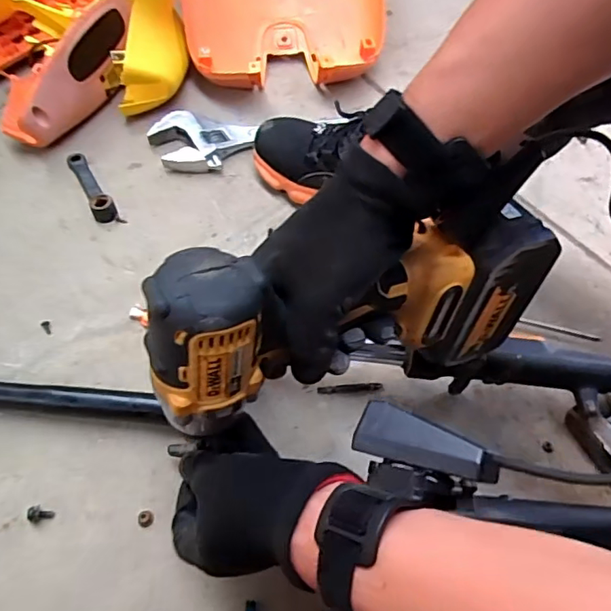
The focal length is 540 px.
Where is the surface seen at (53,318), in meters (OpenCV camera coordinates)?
(-0.264, 0.014, 0.565)

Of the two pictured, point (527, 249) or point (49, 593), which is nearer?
point (527, 249)

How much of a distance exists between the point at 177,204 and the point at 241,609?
442 millimetres

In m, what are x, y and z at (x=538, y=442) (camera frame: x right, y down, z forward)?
(0.214, 0.126, 0.495)

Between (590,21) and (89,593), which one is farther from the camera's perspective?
(89,593)

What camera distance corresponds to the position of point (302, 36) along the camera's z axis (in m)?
0.800

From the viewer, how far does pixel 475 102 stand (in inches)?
9.78

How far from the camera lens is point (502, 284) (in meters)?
0.346

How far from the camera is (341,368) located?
13.58 inches

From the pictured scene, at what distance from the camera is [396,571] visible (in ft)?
0.716

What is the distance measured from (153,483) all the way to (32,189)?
413 millimetres

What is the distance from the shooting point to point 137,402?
481 millimetres

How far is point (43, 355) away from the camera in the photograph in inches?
21.27

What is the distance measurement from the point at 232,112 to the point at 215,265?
0.534 m

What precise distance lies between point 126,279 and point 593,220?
0.548 m

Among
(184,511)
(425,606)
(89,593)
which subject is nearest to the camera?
(425,606)

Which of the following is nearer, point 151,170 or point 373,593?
point 373,593

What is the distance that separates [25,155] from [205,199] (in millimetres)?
250

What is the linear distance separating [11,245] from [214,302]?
47.3 centimetres

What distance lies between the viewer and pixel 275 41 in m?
0.803

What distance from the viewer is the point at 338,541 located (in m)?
0.244

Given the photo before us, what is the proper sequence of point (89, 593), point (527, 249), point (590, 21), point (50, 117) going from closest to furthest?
1. point (590, 21)
2. point (527, 249)
3. point (89, 593)
4. point (50, 117)

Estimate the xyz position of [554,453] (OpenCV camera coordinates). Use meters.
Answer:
(0.227, 0.134, 0.489)
